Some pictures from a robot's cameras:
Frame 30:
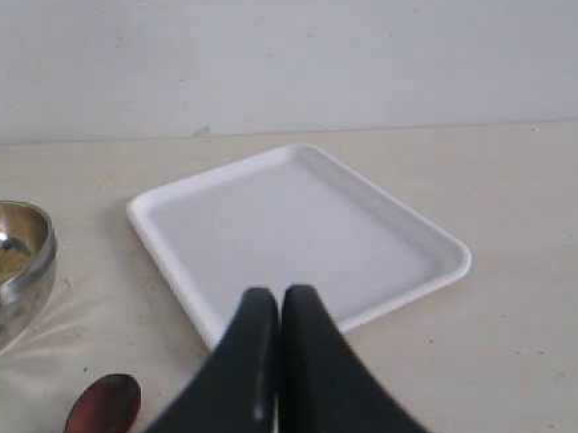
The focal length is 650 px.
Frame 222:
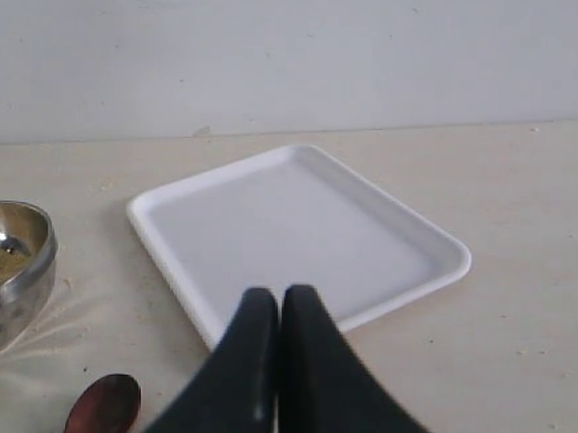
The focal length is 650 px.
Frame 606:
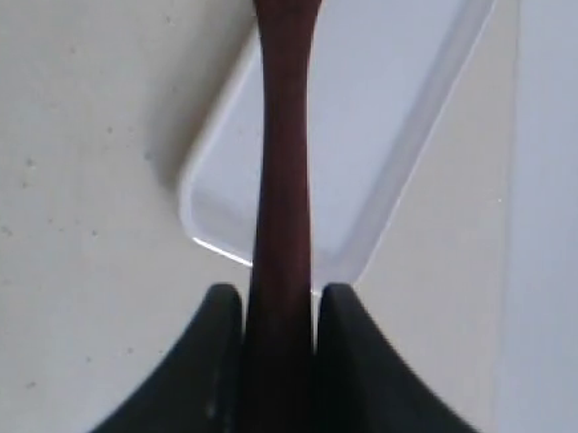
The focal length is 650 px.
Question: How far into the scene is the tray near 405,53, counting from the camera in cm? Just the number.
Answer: 40.6

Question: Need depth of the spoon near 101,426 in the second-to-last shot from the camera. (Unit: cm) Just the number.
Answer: 38.0

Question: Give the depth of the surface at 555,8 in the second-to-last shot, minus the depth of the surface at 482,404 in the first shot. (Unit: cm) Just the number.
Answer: 21.8

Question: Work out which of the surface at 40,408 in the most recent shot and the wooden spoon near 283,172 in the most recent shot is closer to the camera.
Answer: wooden spoon near 283,172 in the most recent shot

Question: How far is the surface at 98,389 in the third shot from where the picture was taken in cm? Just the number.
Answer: 30.8

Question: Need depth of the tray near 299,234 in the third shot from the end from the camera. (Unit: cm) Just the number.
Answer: 53.2

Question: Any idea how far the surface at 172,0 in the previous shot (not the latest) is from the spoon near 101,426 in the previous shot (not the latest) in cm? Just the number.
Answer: 42.2

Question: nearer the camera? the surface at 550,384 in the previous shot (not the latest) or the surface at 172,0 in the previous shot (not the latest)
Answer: surface at 550,384 in the previous shot (not the latest)

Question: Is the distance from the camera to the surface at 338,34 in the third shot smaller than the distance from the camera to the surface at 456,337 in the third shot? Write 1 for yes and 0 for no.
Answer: 1

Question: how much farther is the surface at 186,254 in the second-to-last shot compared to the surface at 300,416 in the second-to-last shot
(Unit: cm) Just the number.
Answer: 44.0

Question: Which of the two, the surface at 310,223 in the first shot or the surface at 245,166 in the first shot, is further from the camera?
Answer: surface at 245,166 in the first shot

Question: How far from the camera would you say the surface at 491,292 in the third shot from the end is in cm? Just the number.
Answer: 44.7

